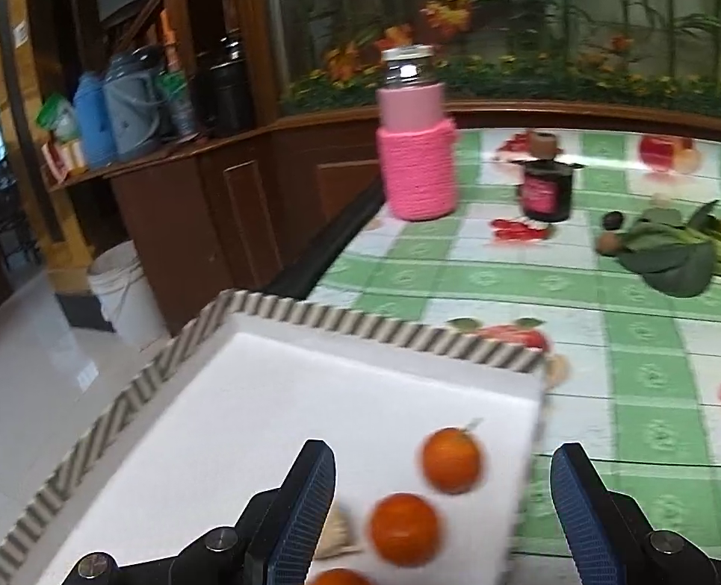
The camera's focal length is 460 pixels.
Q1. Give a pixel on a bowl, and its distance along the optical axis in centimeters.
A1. bowl not visible

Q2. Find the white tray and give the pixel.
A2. (268, 393)

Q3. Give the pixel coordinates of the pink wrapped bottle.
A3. (415, 154)

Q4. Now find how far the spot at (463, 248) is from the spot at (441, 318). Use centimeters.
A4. 11.6

